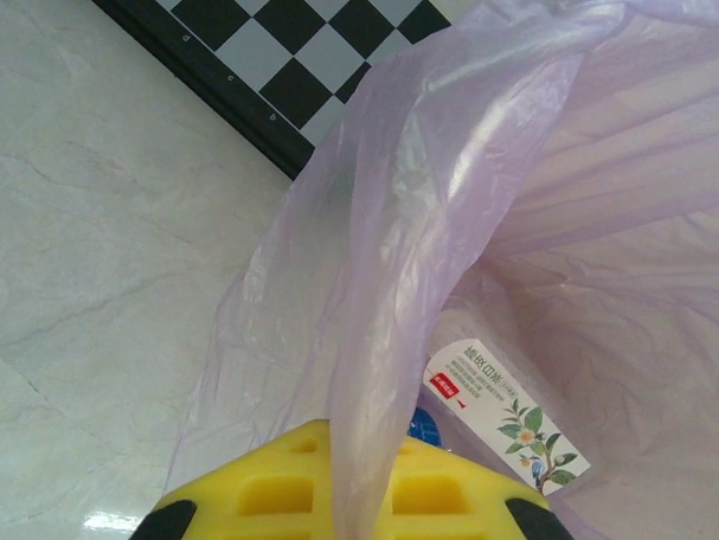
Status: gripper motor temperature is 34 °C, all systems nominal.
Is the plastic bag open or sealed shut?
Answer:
Open
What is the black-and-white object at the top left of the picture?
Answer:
It is a checkered board with a black border.
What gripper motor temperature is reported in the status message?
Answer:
The reported gripper motor temperature is 34 °C.
For the spot at pixel (x=154, y=425) and the lilac bag at pixel (x=448, y=166), which is farther from the camera?
Answer:
The spot at pixel (x=154, y=425)
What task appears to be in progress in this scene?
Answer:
Handling a plastic bag
